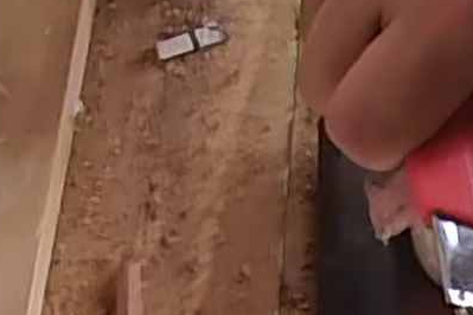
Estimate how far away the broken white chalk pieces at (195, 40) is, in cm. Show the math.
Edge pixels: (156, 54), (224, 30)
Physical span ≈ 4.1 cm
Span in the image = √((224 − 156)² + (54 − 30)²) = 72 px
Focal length ≈ 920 px
Distance = focal length × physical span / span in the image = 920 × 4.1 / 72 = 52.4 cm
